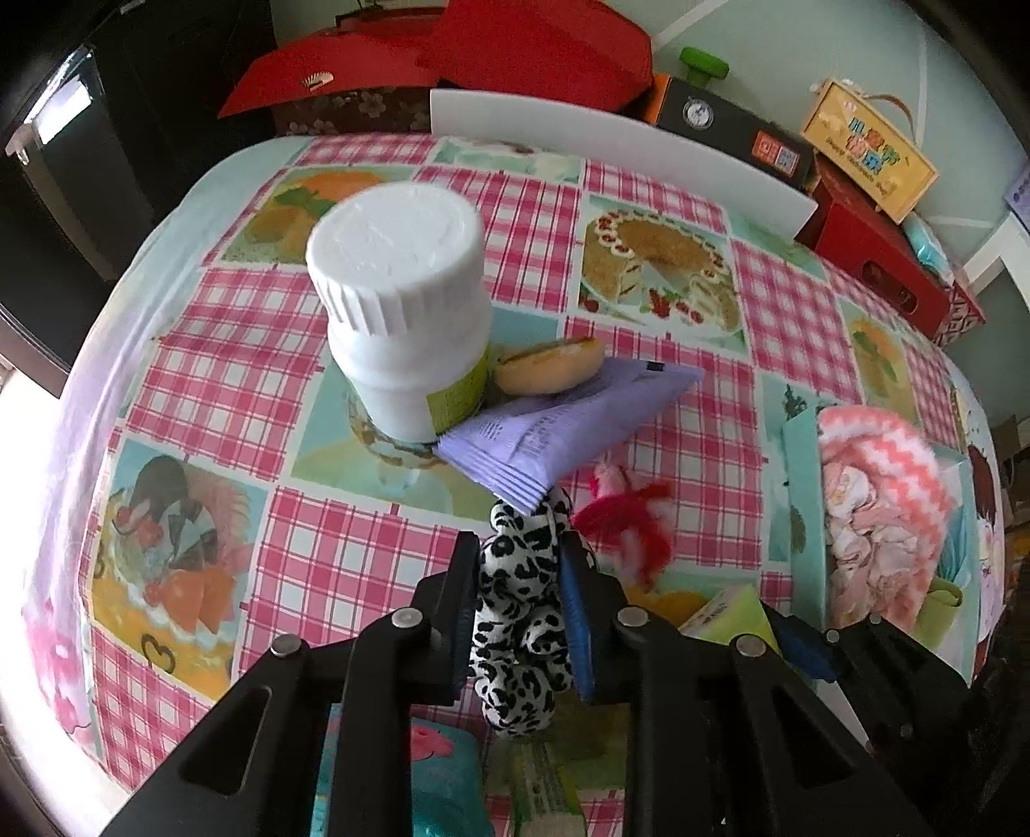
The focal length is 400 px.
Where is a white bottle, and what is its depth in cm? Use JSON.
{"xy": [405, 309], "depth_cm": 9.2}
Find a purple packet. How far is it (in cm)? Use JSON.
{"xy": [567, 425], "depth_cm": 13.0}
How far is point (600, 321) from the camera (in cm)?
21.3
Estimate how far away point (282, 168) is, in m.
0.239
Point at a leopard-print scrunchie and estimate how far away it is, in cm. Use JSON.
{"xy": [521, 617], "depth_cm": 11.9}
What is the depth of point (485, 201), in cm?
23.5
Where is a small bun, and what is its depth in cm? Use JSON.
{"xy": [554, 366], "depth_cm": 15.9}
